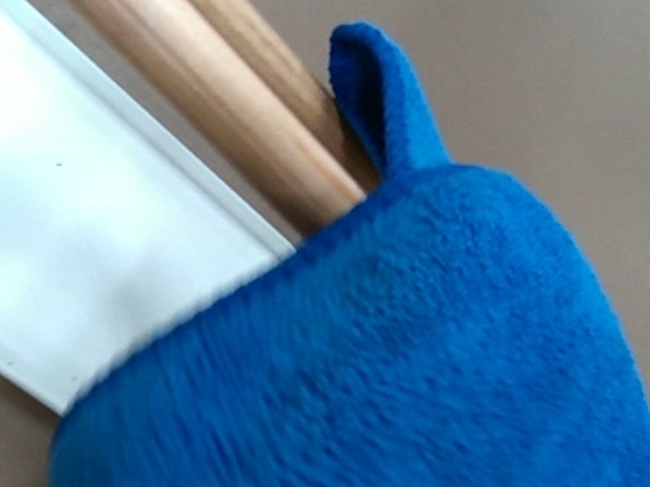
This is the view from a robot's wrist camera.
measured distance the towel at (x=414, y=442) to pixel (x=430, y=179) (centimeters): 4
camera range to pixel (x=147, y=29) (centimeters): 11
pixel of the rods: (x=184, y=44)
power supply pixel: power supply not visible
